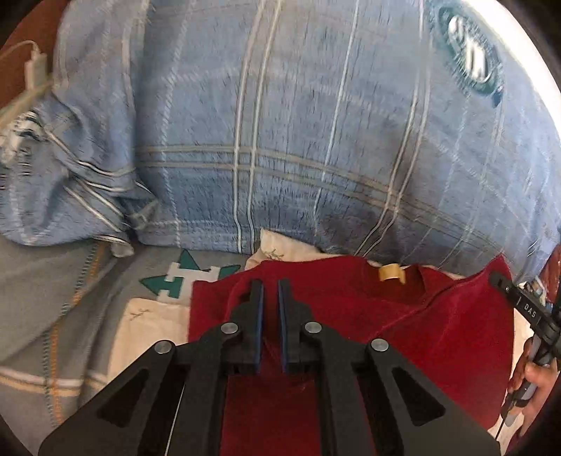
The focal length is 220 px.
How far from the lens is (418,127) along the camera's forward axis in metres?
0.151

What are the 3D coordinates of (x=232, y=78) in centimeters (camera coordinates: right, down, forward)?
(-3.0, -12.1, 14.1)

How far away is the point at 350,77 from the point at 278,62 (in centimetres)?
6.0

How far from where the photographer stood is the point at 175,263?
0.697ft

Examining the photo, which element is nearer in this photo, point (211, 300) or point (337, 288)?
point (211, 300)

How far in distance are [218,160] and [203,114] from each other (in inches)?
1.68

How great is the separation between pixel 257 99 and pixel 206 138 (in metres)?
0.052

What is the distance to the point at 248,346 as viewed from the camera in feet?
0.223

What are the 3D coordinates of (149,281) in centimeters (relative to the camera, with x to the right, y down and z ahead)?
(-12.3, 5.3, 19.2)

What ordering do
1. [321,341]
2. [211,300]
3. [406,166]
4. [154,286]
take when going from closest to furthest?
[321,341], [211,300], [406,166], [154,286]

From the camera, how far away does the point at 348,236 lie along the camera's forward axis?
212mm

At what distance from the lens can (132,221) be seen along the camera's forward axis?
0.188 metres

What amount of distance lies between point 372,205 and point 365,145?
0.188ft

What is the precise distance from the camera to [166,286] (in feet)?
0.627

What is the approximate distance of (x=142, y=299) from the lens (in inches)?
6.78

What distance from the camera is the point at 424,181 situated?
0.174m

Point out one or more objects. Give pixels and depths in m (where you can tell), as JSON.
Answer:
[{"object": "grey blanket", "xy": [52, 280]}, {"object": "tan neck label", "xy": [391, 273], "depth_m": 0.211}, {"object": "dark red garment", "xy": [438, 326]}, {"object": "white cable", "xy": [31, 73]}, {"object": "blue plaid pillow", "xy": [315, 122], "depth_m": 0.157}]

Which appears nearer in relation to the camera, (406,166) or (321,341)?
(321,341)
